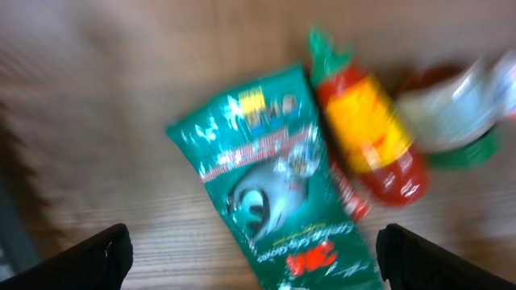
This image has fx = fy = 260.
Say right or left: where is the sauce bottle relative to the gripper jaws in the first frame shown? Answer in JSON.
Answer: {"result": "right"}
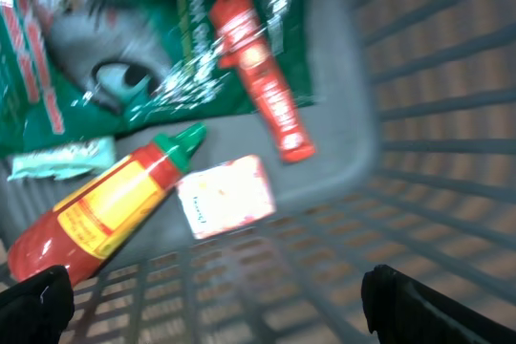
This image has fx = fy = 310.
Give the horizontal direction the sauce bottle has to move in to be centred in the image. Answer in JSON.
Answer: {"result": "right"}
